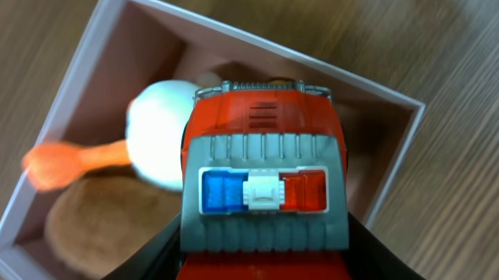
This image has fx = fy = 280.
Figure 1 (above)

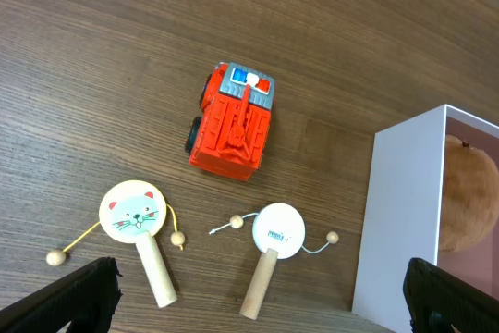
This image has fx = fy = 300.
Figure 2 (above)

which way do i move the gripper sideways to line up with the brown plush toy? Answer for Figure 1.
Left
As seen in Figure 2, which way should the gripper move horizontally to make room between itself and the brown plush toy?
Left
